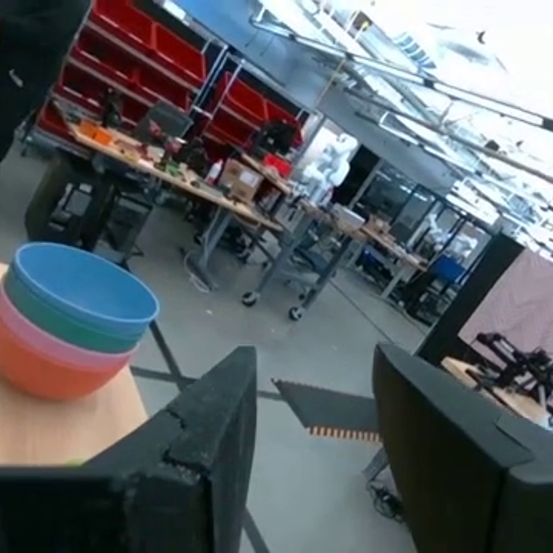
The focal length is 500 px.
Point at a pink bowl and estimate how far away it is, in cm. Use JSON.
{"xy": [97, 361], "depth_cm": 46.4}
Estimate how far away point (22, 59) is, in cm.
268.9
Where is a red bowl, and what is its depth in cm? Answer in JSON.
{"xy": [49, 378], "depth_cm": 46.6}
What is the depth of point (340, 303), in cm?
560.4
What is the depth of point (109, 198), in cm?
306.4
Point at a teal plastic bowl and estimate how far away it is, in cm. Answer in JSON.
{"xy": [49, 320], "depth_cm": 43.7}
